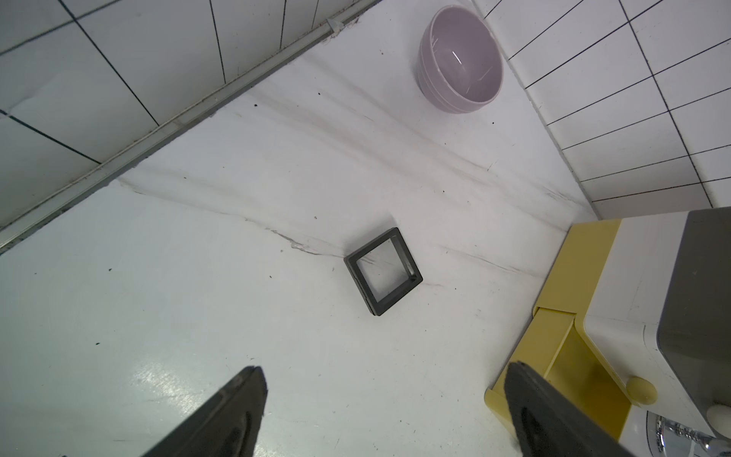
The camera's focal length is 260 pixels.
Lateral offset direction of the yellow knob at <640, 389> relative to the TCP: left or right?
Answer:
right
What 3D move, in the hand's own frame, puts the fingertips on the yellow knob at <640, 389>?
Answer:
33.2 cm right, 22.6 cm down, 13.9 cm forward
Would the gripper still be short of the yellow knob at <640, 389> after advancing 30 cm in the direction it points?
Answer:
nope
